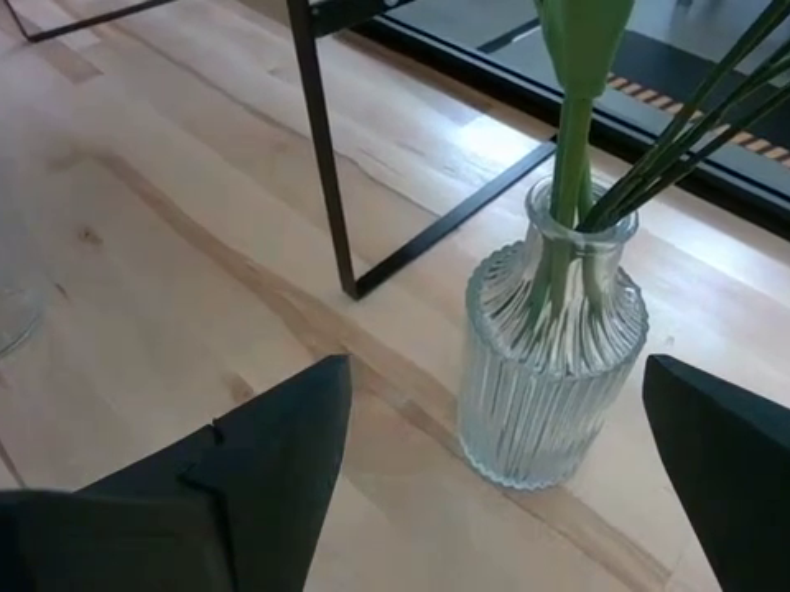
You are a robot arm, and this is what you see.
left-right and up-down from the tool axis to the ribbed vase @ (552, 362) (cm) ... right by 1.6, down by 2.0
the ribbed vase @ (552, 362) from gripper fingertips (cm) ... 5.3
